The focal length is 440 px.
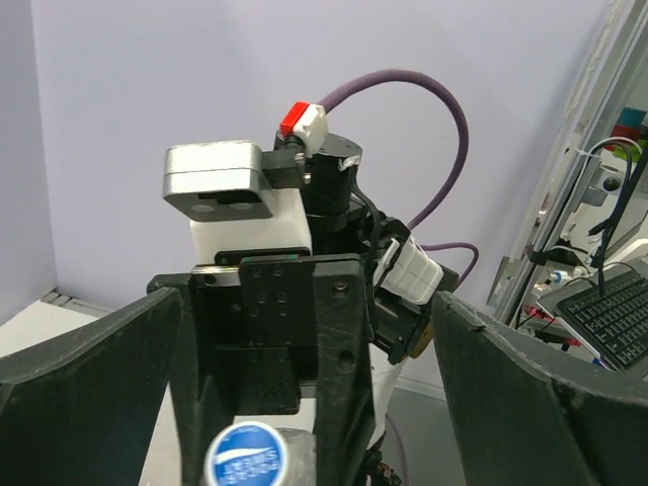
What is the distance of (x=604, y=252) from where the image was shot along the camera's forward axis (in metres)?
0.610

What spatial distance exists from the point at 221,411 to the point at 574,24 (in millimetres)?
840

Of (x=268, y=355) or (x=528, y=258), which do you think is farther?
(x=528, y=258)

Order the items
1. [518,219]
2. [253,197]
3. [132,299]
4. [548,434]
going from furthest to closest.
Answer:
[132,299], [518,219], [253,197], [548,434]

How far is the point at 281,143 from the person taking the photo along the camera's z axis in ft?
0.650

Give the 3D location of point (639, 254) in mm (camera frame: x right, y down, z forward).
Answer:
(801, 30, 1108)

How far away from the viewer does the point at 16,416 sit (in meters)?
0.069

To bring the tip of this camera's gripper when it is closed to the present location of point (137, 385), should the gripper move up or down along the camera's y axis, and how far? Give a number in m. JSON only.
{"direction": "down", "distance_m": 0.019}

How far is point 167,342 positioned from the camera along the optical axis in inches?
5.34

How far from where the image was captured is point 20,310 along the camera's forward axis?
979mm

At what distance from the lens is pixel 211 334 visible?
0.225 m

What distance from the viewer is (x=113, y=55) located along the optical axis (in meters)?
0.832

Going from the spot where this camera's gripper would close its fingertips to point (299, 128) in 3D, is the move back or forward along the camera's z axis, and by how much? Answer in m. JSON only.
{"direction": "forward", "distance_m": 0.045}

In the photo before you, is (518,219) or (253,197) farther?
(518,219)

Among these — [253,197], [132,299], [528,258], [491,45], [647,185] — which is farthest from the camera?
[132,299]

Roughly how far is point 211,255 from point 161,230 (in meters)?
0.819

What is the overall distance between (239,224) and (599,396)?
0.174 meters

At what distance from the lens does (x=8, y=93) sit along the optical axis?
2.640ft

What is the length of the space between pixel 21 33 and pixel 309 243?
888mm

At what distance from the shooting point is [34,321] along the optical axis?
37.63 inches

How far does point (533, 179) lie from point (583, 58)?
22.4 cm

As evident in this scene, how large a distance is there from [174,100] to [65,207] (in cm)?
38.0

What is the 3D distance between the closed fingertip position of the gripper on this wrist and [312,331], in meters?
0.077

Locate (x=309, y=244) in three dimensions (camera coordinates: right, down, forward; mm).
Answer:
(-7, 1, 220)

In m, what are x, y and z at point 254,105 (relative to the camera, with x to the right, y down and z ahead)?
(-0.134, -0.264, 0.846)

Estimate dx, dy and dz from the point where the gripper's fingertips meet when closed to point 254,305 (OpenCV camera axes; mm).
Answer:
(-28, 12, 69)

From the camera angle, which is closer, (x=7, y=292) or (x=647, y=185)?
(x=647, y=185)
